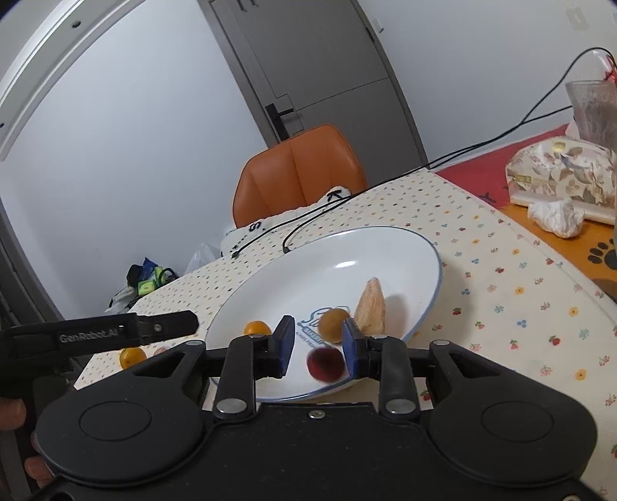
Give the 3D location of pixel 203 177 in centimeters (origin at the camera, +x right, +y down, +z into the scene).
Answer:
(-71.6, -48.8, 168.0)

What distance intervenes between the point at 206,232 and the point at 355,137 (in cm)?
113.9

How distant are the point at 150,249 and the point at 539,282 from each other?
7.126ft

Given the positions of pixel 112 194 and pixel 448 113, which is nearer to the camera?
pixel 448 113

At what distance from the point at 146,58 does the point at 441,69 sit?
1.757 m

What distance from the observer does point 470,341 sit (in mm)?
165

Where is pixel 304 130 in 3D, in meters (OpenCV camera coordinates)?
(-0.077, -0.734, 1.595)

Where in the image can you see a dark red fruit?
[325,364]

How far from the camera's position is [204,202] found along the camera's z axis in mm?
1748

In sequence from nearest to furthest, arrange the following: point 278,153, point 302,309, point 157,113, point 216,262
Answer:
point 302,309
point 216,262
point 278,153
point 157,113

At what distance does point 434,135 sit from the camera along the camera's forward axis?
1401mm

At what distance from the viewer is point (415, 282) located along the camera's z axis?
215 millimetres

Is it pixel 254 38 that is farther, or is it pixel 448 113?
pixel 254 38

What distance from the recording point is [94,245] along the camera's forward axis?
1797 millimetres

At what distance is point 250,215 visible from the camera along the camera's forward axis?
3.098 feet

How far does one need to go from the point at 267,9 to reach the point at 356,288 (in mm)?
1845

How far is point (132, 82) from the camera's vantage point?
1.363m

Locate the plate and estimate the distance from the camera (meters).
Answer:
(424,247), 0.220 meters

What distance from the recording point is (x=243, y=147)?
162.4 centimetres
